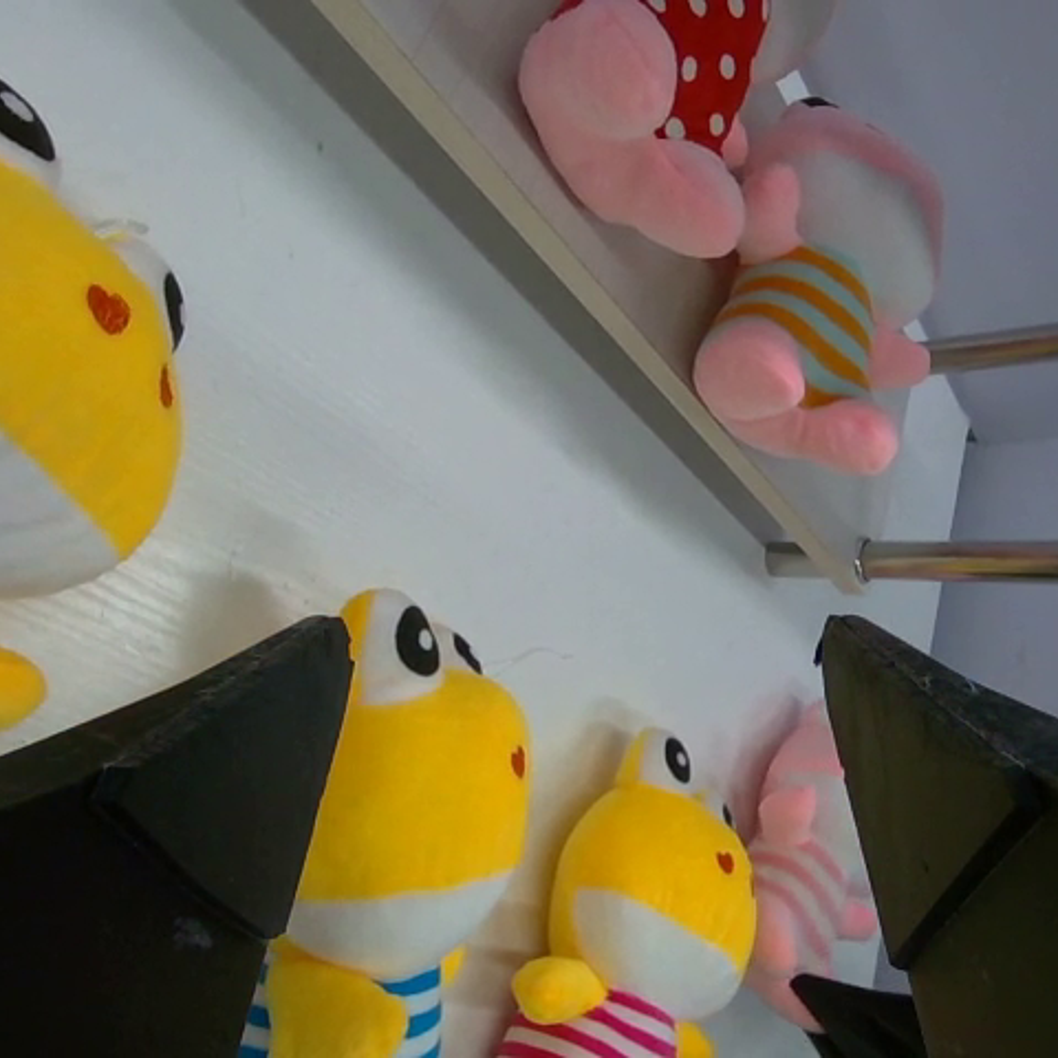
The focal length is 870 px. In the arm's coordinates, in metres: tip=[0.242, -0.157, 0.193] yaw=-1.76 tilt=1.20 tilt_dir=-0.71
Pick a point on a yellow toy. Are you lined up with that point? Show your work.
Yellow toy: at (419, 827)
Spot straight below the gripper: (121, 615)
Error right in the picture ≈ 0.052 m
Error up in the picture ≈ -0.062 m
Picture right, in the arm's axes = (cos(yaw), sin(yaw)) = (cos(-1.76), sin(-1.76)) = (-0.188, -0.982)
Picture up, in the arm's axes = (-sin(yaw), cos(yaw)) = (0.982, -0.188)
Move = error right × picture right + error up × picture up = 0.052 × (-0.188, -0.982) + (-0.062) × (0.982, -0.188) = (-0.071, -0.039) m
Goal = tip + move = (0.242, -0.157) + (-0.071, -0.039) = (0.171, -0.196) m
Distance to move = √((-0.071)² + (-0.039)²) = 0.081 m
Lined up (within 0.02 m)? 0.081 ≥ 0.02, so no
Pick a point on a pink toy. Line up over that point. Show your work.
Pink toy: at (840, 243)
Spot straight below the gripper: (121, 615)
Error right in the picture ≈ 0.237 m
Error up in the picture ≈ 0.156 m
Picture right, in the arm's axes = (cos(yaw), sin(yaw)) = (cos(-1.76), sin(-1.76)) = (-0.188, -0.982)
Picture up, in the arm's axes = (-sin(yaw), cos(yaw)) = (0.982, -0.188)
Move = error right × picture right + error up × picture up = 0.237 × (-0.188, -0.982) + 0.156 × (0.982, -0.188) = (0.109, -0.262) m
Goal = tip + move = (0.242, -0.157) + (0.109, -0.262) = (0.351, -0.419) m
Distance to move = √(0.109² + (-0.262)²) = 0.284 m
Already lined up (within 0.02 m)? 0.284 ≥ 0.02, so no
